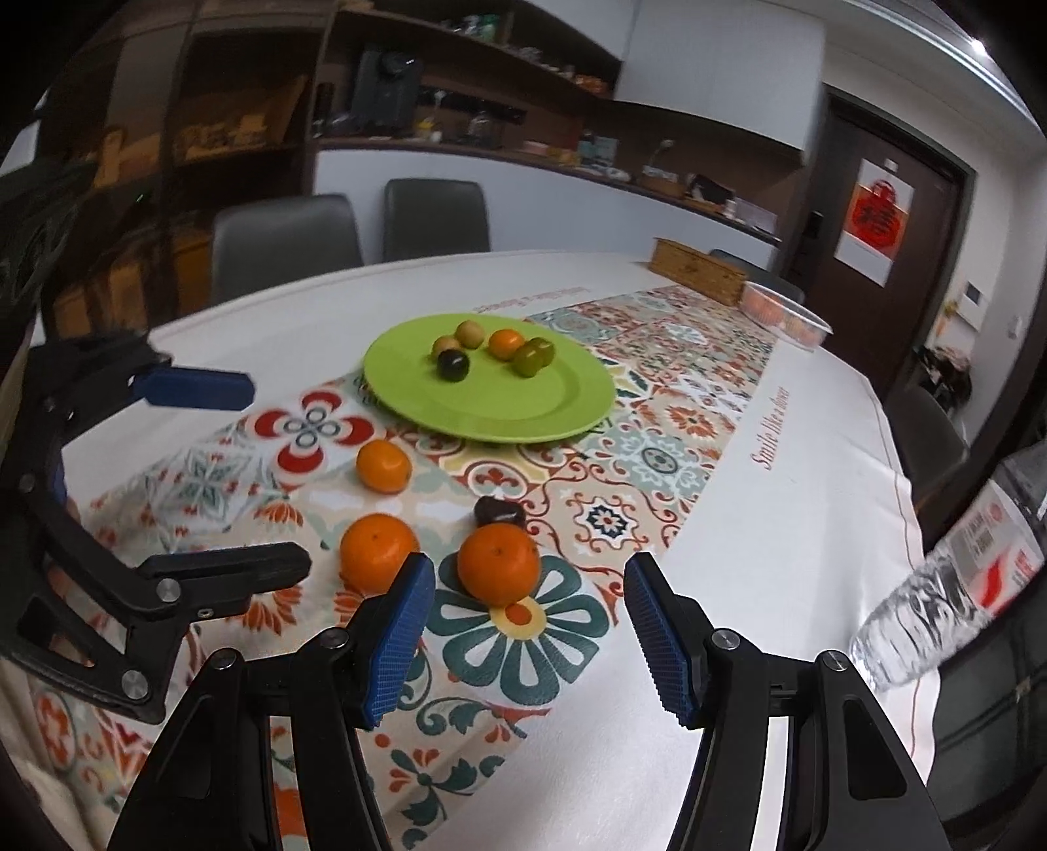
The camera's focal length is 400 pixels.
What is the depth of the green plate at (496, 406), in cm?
33.5
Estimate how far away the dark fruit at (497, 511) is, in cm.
21.5
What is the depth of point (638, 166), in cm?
183.1
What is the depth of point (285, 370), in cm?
31.4
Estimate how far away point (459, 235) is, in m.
1.114
